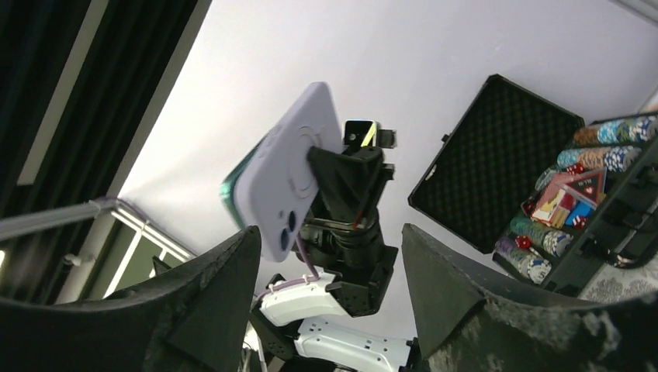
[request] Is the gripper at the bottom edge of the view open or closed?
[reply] The gripper is open, with a gap between its two fingers.
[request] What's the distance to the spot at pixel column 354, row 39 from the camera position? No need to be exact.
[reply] It's roughly 774 mm from the lens.
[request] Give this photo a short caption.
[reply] Robot arm beside an open poker chip case
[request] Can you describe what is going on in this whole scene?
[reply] A black and white robot arm is in front of a pale, blurry phone-shaped object, seen from a tilted camera. To the right, an open case holds rows of colourful poker chips, with its dark padded lid against a white surface. Two dark gripper fingers reach in from the bottom of the view.
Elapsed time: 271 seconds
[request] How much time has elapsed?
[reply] The elapsed time is 271 seconds.
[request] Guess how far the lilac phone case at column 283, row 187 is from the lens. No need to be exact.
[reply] That's 233 mm.
